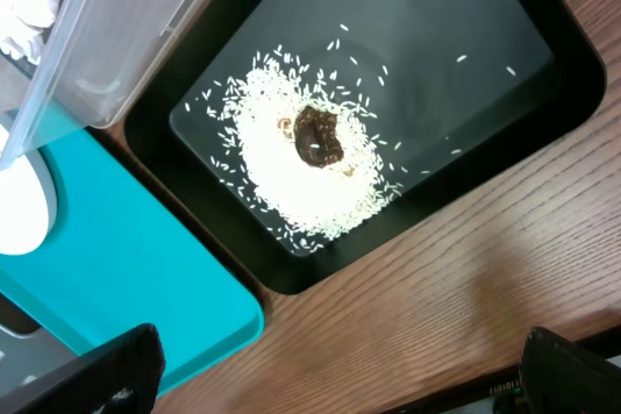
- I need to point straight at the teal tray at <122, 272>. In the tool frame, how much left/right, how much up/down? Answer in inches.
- Left by 9.4 inches, down by 6.5 inches
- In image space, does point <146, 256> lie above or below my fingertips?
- Above
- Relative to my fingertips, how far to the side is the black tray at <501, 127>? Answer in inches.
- Right by 4.2 inches
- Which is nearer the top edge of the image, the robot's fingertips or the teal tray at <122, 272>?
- The teal tray at <122, 272>
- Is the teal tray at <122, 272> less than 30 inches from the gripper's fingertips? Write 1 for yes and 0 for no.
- 1
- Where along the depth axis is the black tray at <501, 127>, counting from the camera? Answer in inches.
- Approx. 9.8 inches
